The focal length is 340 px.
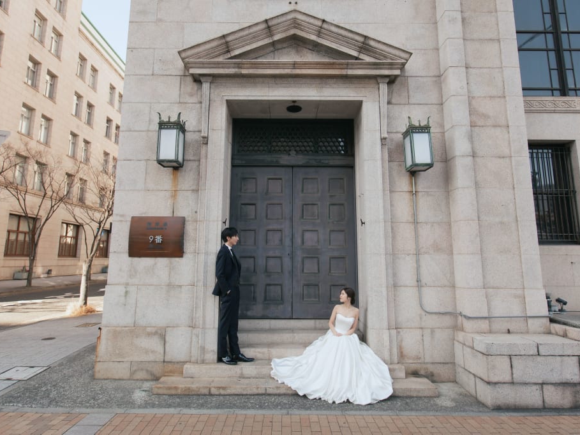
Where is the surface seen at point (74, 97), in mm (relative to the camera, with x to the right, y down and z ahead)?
(-19074, -10587, 29854)

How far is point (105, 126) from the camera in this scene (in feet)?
112

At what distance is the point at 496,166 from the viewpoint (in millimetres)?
6329

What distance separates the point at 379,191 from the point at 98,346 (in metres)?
5.82

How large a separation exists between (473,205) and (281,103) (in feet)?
13.6

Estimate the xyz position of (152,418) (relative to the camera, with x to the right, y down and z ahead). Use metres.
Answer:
(-1.86, 2.73, 4.58)

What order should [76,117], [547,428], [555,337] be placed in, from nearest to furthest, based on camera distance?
[547,428] → [555,337] → [76,117]

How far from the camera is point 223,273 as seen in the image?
590 cm

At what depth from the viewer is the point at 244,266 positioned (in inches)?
284

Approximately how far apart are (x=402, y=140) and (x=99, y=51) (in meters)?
36.8

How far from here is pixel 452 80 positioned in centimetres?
654

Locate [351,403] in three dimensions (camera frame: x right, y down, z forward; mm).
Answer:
(928, 2787, 5094)

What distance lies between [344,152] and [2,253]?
85.7ft

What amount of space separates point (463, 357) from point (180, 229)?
540 centimetres

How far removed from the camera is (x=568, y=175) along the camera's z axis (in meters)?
7.37

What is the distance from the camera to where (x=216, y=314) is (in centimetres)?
607

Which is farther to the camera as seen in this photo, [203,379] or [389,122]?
[389,122]

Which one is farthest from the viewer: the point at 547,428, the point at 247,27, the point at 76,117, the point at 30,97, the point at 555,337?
the point at 76,117

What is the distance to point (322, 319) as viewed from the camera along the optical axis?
6.99 metres

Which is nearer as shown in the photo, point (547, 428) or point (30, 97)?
point (547, 428)

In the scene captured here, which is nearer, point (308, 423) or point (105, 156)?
point (308, 423)

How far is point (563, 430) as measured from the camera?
4338 mm

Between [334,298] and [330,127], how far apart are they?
12.5 feet
